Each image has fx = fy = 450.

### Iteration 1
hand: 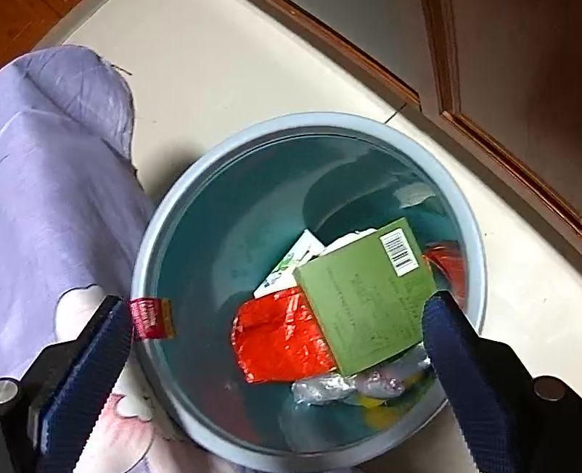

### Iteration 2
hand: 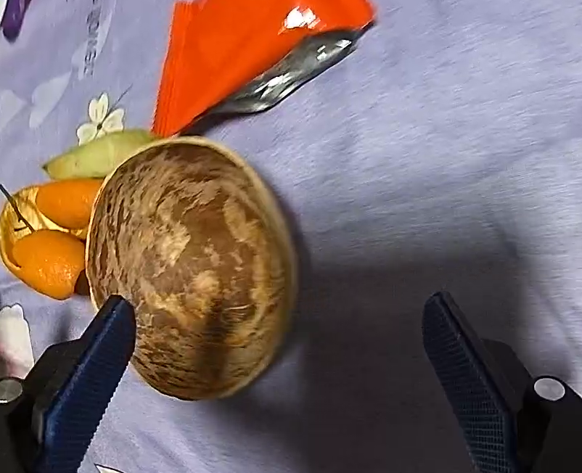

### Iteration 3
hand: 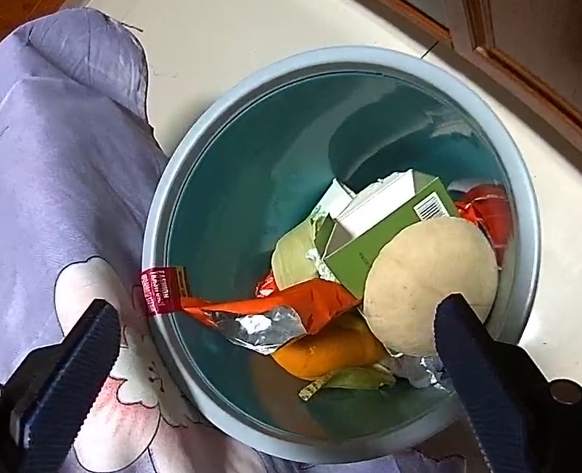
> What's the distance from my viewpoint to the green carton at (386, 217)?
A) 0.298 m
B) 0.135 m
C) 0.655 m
A) 0.298 m
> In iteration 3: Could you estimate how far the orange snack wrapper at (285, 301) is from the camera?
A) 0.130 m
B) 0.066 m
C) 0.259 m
C) 0.259 m
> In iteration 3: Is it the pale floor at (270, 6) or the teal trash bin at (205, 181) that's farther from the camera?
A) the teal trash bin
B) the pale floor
B) the pale floor
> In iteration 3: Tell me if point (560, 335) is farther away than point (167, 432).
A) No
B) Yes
B) Yes
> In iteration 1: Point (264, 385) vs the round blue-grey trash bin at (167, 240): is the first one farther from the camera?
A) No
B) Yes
B) Yes
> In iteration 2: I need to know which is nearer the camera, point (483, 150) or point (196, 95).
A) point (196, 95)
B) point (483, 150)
B) point (483, 150)
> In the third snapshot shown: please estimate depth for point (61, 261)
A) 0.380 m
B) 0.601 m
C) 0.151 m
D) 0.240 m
D) 0.240 m
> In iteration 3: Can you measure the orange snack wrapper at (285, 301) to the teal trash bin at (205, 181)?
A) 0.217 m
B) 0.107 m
B) 0.107 m
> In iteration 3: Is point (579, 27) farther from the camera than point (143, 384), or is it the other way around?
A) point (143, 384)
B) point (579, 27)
B) point (579, 27)
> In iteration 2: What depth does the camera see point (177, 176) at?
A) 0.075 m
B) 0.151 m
B) 0.151 m
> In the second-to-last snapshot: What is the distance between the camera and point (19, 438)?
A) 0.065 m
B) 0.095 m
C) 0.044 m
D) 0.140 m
A) 0.065 m
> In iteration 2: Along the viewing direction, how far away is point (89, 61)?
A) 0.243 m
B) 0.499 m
A) 0.243 m
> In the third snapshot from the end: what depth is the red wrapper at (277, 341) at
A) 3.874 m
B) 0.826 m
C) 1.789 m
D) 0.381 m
D) 0.381 m
